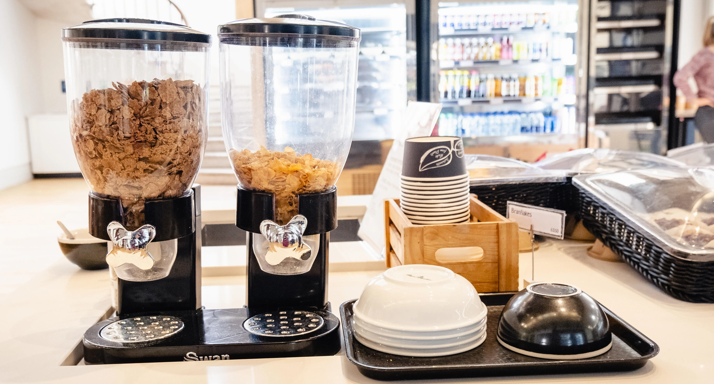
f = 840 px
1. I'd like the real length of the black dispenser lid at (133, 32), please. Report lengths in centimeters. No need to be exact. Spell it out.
Seventeen centimetres.
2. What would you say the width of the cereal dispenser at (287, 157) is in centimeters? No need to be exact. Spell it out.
Fourteen centimetres.
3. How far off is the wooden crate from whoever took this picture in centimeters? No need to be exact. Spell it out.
One hundred seventeen centimetres.
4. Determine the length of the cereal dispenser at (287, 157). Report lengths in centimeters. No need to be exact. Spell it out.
Forty centimetres.
